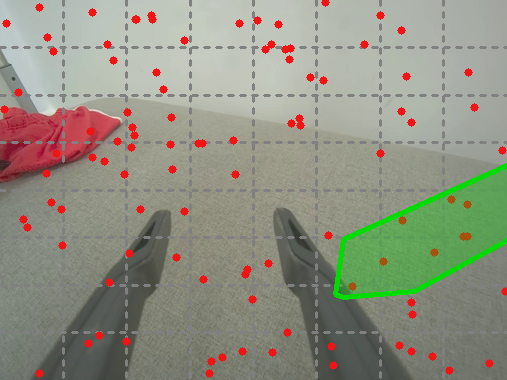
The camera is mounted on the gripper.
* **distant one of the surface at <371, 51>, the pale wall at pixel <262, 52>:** the pale wall at pixel <262, 52>
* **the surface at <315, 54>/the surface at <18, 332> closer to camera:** the surface at <18, 332>
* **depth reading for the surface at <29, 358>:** 14.6 cm
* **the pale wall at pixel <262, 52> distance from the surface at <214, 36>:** 10.7 cm
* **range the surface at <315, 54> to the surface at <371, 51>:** 8.8 cm
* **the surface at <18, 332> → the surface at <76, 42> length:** 82.1 cm
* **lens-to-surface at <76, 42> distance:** 70.1 cm
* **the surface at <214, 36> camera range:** 51.9 cm
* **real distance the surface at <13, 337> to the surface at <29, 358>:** 2.4 cm
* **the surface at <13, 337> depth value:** 15.6 cm
